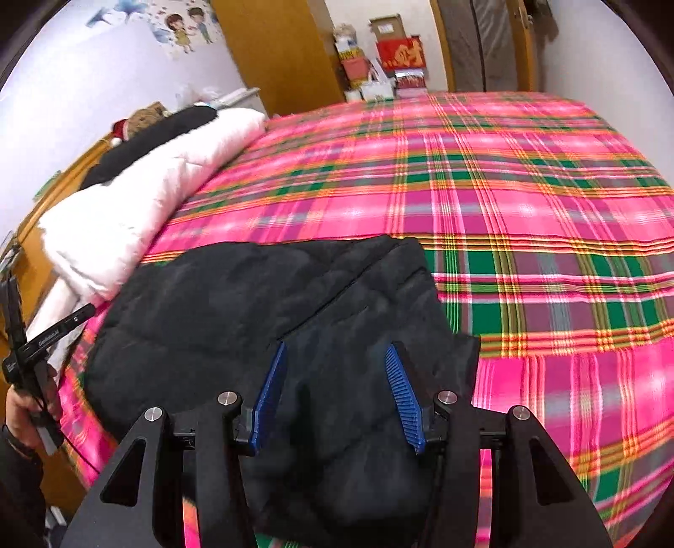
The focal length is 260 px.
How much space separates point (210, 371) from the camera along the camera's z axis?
153 mm

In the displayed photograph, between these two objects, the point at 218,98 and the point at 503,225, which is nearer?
the point at 503,225

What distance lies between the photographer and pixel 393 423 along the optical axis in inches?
4.97

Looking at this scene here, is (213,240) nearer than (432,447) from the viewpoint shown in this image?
No

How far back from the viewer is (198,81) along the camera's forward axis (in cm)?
126.4

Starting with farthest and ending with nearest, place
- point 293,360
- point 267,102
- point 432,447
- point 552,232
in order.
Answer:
point 267,102, point 552,232, point 293,360, point 432,447

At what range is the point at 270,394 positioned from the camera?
0.085 meters

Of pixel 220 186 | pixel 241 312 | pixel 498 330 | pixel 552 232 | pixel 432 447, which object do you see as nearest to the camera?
pixel 432 447

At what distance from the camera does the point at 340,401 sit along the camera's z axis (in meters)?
0.135

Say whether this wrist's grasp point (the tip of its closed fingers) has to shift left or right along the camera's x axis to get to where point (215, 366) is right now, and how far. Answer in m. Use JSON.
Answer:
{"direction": "left", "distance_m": 0.081}

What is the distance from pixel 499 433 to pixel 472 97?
1.024 metres

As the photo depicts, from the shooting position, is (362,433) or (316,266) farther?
(316,266)

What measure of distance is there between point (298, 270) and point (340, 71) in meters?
2.291

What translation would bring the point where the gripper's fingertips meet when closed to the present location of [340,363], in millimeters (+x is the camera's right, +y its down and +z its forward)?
(2, 11, 20)

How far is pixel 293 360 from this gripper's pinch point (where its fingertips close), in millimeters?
38

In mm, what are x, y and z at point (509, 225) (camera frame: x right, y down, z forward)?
(238, -79, 292)

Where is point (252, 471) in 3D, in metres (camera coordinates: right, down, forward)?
(-0.049, 0.113, 0.119)

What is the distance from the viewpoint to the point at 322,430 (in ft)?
0.415

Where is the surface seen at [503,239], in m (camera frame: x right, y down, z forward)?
(0.217, -0.056, 0.282)

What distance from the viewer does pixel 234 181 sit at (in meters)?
0.666

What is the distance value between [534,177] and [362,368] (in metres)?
0.459

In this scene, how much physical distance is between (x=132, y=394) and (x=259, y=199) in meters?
0.465

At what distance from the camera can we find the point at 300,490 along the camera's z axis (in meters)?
0.112

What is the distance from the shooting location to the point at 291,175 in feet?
1.827

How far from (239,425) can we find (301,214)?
0.407m

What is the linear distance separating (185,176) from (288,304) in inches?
28.24

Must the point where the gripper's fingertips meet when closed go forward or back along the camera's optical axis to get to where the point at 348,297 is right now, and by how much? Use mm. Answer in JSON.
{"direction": "forward", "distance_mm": 50}
